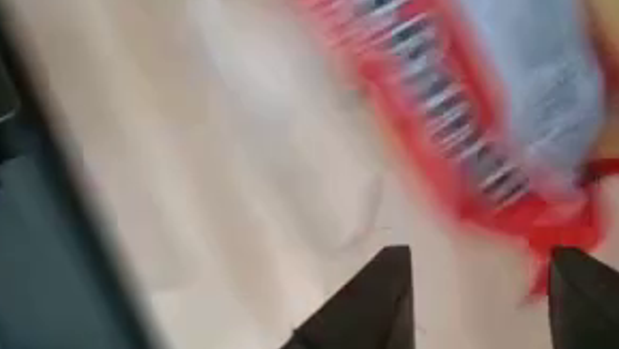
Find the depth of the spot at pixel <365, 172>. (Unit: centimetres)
Close to 27.9 cm.
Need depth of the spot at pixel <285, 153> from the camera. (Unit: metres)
0.294 m.
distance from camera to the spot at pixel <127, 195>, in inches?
About 13.9 in.
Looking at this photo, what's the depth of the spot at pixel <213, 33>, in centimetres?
Roughly 28.8 cm from the viewpoint.
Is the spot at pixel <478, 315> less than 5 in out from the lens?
nope
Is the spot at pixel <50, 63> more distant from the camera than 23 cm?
yep
